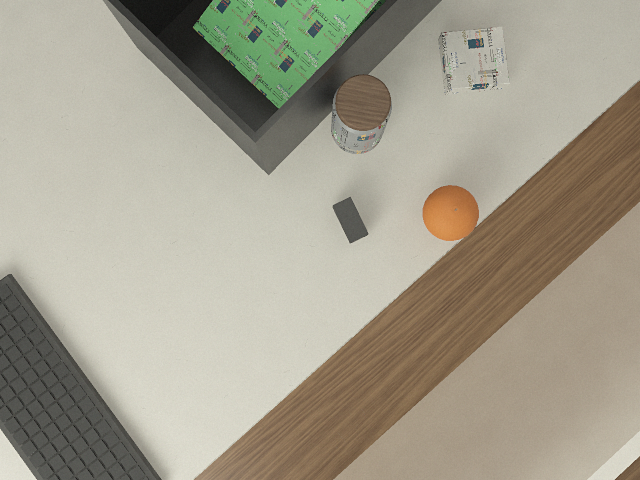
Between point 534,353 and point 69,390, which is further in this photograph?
point 534,353

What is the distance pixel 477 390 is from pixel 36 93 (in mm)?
973

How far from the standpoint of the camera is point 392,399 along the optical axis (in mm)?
1790

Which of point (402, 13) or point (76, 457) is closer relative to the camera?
point (402, 13)

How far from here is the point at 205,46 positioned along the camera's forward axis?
105.3 cm

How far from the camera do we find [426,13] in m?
1.05

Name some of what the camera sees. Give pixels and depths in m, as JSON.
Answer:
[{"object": "box", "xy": [473, 60], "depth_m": 1.026}]

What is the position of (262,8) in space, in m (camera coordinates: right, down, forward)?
(-0.073, -0.295, 0.951)

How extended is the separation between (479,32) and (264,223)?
39.7 cm

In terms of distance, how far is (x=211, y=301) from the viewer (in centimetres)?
102.9

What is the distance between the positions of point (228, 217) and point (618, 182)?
46.25 inches

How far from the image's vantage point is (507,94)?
1.05 meters

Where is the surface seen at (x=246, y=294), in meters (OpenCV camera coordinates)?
(-0.101, 0.075, 1.030)

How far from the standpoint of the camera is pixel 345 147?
1.01 metres

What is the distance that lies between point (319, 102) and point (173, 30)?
27.1 centimetres

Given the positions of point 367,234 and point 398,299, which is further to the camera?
point 398,299

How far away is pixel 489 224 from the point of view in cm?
182.2

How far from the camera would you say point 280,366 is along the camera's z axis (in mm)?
1023
